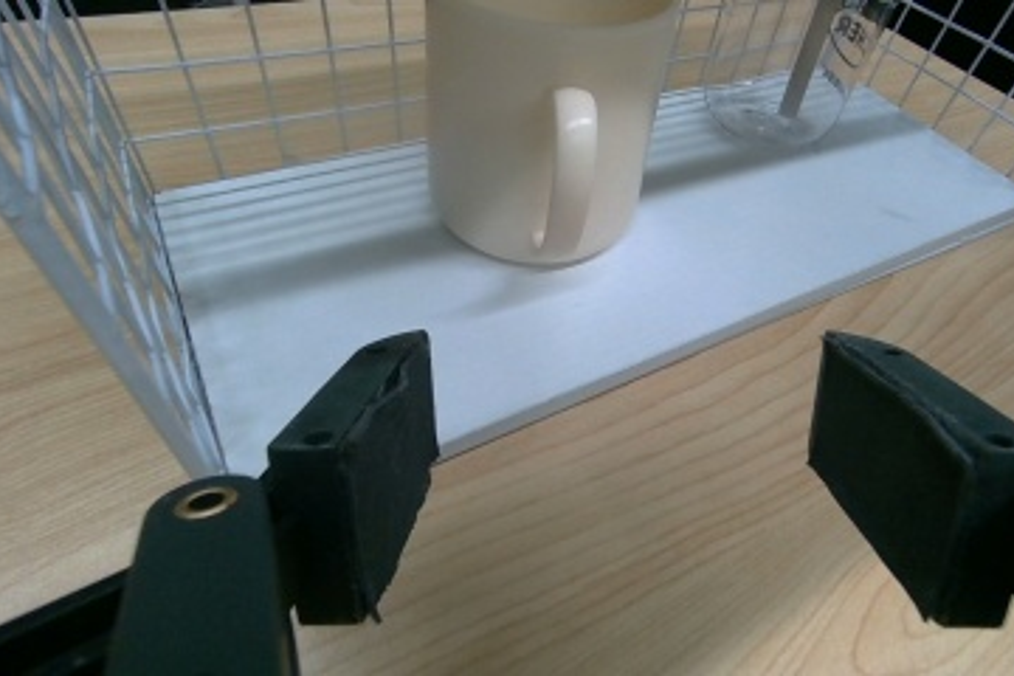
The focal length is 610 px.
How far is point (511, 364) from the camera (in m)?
0.205
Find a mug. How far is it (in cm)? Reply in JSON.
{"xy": [545, 66], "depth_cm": 17.4}
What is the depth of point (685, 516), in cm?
19.4
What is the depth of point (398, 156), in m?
0.271
